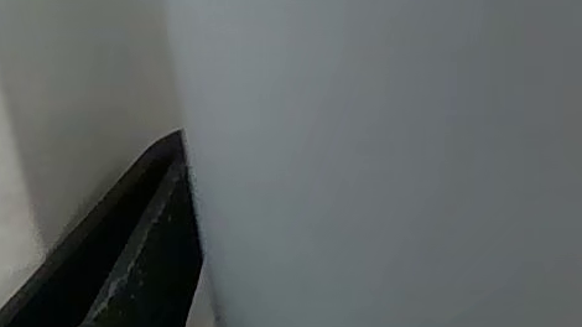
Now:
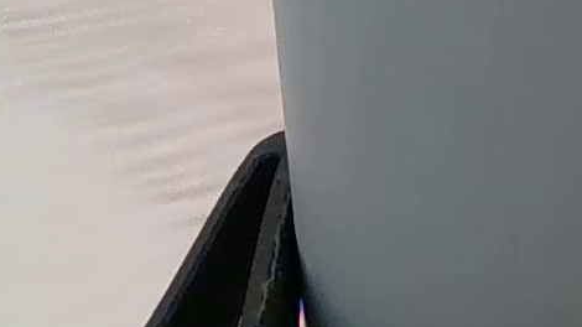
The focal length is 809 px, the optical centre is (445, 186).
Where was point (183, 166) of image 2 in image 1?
out of view
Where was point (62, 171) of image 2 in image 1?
out of view
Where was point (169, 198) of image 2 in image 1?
out of view
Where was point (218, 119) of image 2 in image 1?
out of view
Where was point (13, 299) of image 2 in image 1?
out of view
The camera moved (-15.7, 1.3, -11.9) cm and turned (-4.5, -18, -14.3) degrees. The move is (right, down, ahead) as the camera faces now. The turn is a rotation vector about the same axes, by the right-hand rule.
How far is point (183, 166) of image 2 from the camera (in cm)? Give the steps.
In image 1: out of view, so can't triangulate
Depth by eye: about 37.4 cm
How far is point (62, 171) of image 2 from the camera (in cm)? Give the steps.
In image 1: out of view, so can't triangulate
Depth by eye: about 36.6 cm
